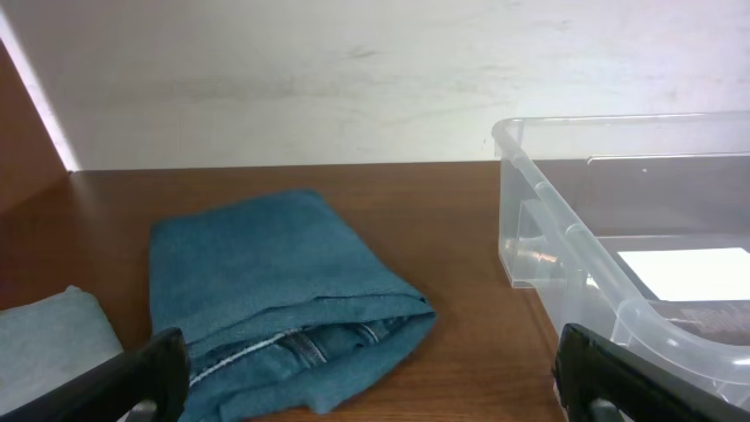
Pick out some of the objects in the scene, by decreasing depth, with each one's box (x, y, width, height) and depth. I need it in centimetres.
- clear plastic bin: [492, 113, 258, 296], 39.7 cm
- white paper: [618, 247, 132, 54], 35.7 cm
- gray folded cloth: [0, 286, 122, 129], 26.4 cm
- blue folded jeans: [150, 191, 286, 230], 26.4 cm

